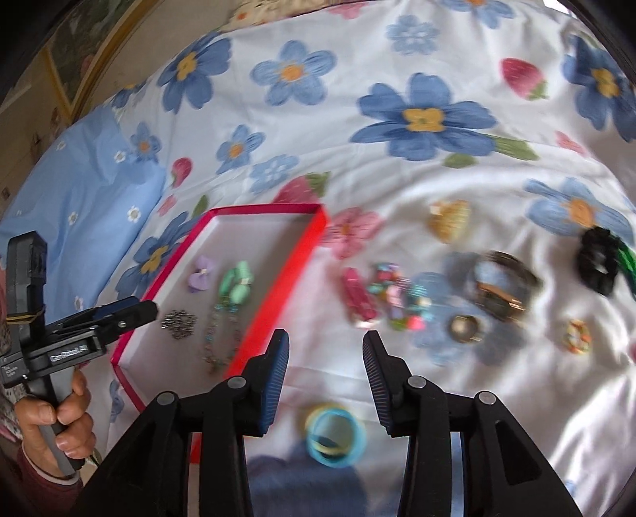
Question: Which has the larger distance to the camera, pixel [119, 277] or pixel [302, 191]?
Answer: Pixel [119, 277].

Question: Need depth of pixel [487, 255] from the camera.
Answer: 0.186 m.

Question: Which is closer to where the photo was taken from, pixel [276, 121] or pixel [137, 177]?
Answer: Pixel [276, 121].

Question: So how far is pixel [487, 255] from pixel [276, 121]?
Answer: 0.501 m.

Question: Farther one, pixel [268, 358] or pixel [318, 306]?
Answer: Pixel [318, 306].

